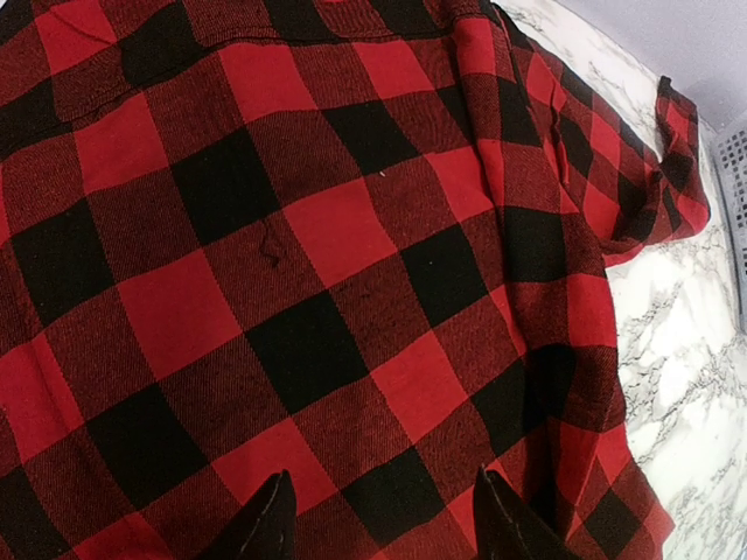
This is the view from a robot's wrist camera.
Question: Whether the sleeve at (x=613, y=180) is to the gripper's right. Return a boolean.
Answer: true

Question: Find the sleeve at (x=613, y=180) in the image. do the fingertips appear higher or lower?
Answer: lower

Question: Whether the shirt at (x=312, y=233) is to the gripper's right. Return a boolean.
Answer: false

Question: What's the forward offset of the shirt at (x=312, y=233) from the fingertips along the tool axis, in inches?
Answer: 3.8 in

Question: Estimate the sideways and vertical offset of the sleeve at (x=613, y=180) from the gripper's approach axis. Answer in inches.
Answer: 7.1 in right, 2.1 in up

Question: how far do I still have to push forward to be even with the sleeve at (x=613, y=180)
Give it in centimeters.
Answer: 21.4 cm

